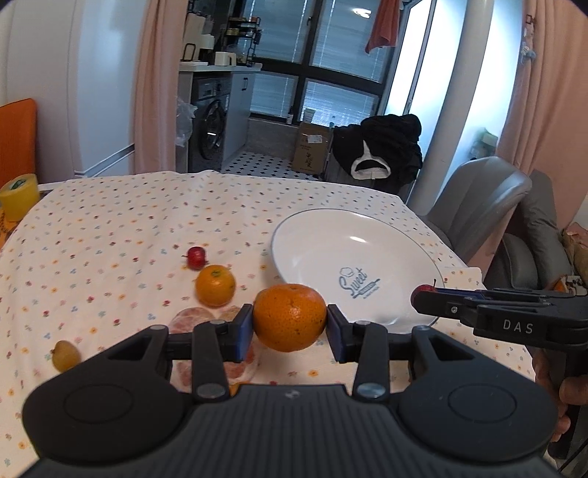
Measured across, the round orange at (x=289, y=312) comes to 3.7 cm.
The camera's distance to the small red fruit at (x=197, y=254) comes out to 27.8 cm.
